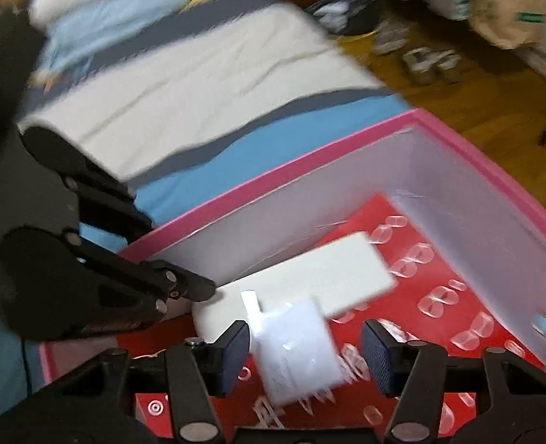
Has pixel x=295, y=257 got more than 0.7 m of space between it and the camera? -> No
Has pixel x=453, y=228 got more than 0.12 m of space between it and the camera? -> Yes
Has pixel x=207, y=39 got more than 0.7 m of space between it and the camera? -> No
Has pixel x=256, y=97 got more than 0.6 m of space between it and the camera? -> No
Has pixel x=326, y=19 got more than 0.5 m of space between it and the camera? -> Yes
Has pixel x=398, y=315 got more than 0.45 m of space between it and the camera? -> No
